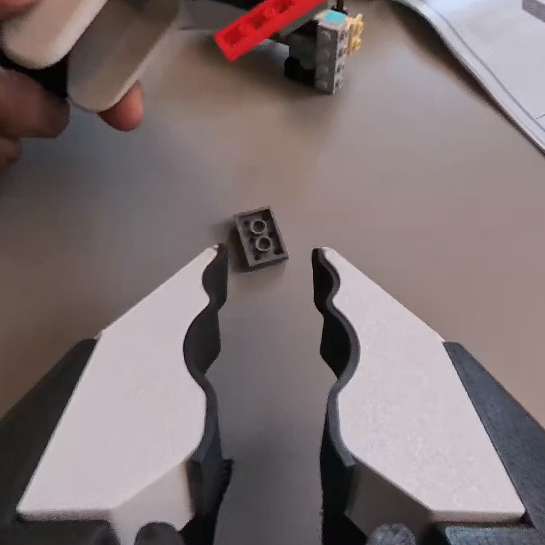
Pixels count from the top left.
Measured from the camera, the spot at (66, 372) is 8.5 centimeters away.
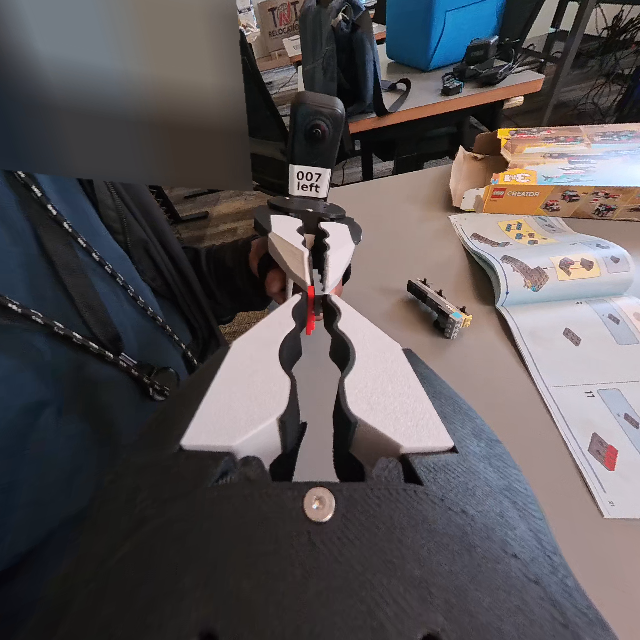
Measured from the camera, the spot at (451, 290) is 33.6 centimeters away.
